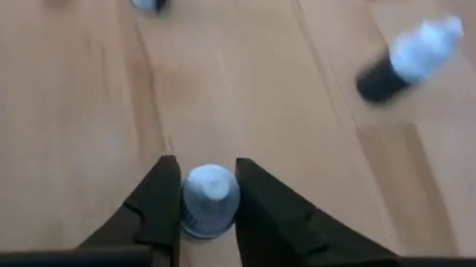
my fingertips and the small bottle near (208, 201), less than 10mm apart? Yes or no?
No
